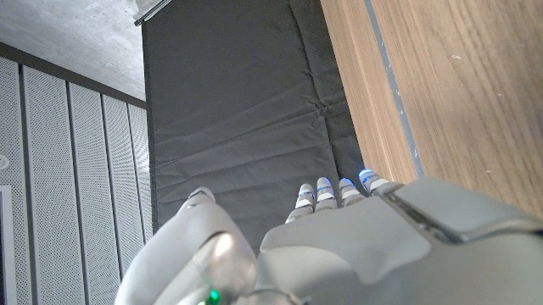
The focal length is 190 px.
Query: For my depth test, please say which of the point at 213,131 and the point at 84,114 is the farther object. Answer in JSON.
Result: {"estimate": "point at 84,114"}
Query: Estimate the camera's range to the point at 120,80. Measure in inches. No need to be exact. Answer in JSON.
Result: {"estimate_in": 56}
Query: What's the 3D distance the point at 361,106 to the point at 120,80? Measure in inches. No need to be exact. Answer in JSON.
Result: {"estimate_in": 68}
Query: For the point at 187,98 and the point at 361,106, whose distance to the camera is larger? Answer in JSON.
Result: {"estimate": "point at 187,98"}
